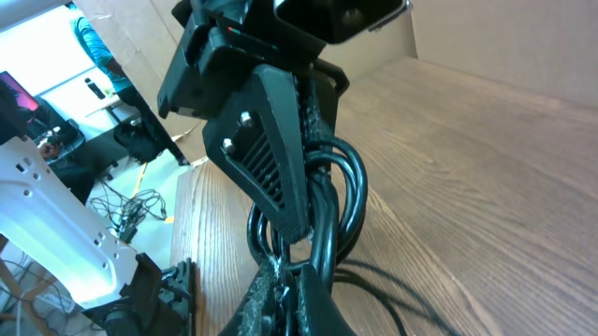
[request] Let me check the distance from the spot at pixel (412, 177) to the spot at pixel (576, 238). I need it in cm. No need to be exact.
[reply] Close to 23cm.
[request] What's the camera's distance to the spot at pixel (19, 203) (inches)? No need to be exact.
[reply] Somewhere near 11in.
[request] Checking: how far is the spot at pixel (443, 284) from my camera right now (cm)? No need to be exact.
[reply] 38cm from the camera.
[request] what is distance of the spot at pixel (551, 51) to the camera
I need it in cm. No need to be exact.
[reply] Depth: 52cm.
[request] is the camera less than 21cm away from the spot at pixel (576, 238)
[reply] no
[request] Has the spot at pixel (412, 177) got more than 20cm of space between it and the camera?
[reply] yes
